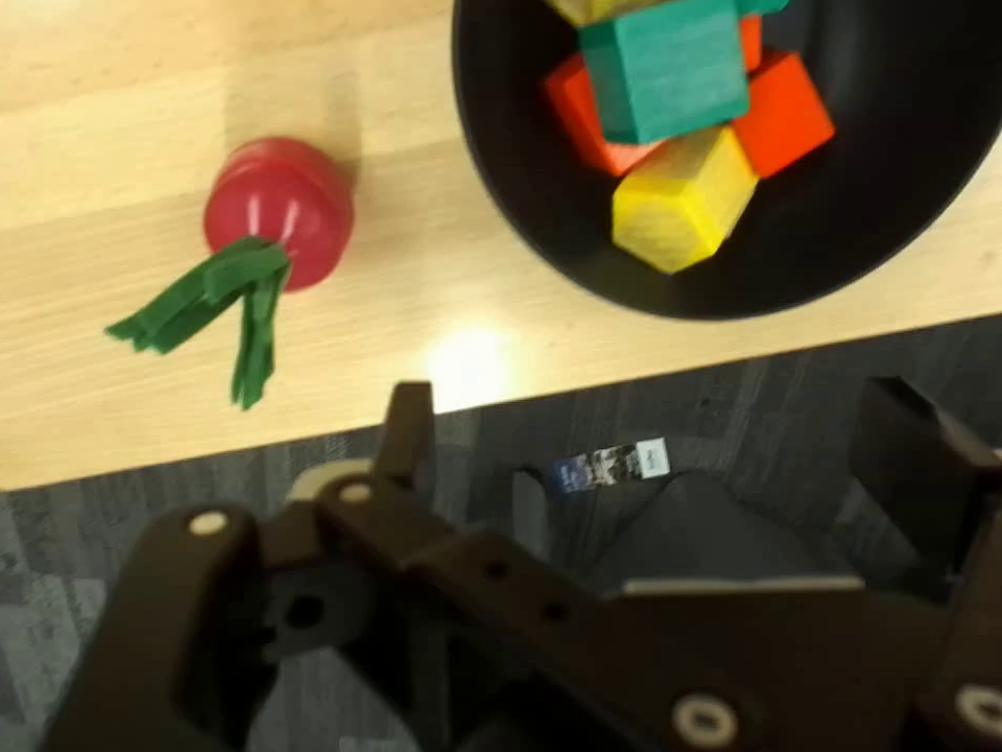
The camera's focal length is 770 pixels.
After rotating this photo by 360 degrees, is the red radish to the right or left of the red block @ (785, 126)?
Left

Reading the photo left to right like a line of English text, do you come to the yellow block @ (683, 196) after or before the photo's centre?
After

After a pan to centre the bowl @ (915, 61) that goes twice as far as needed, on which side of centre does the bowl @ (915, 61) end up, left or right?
Left

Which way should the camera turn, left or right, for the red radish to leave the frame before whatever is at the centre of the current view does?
Right

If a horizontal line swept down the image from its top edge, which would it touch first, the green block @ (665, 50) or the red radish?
The green block

